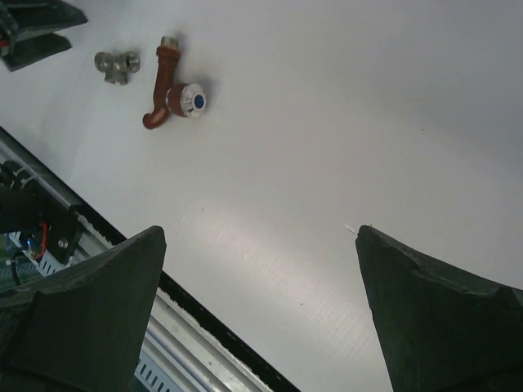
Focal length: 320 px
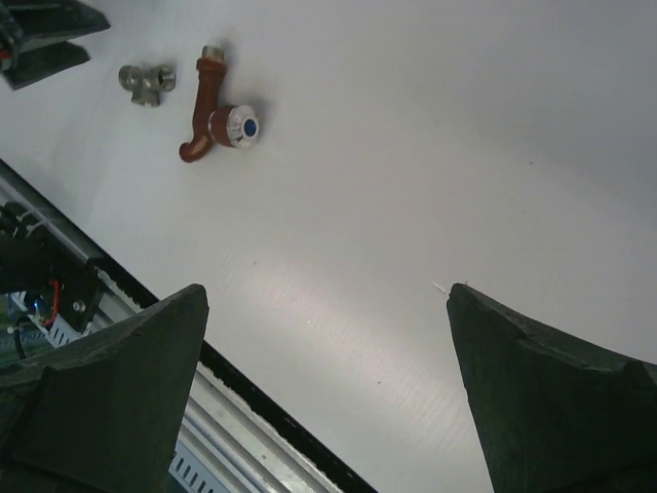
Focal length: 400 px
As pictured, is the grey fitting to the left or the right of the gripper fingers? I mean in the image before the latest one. Left.
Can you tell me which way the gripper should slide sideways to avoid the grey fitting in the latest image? Right.
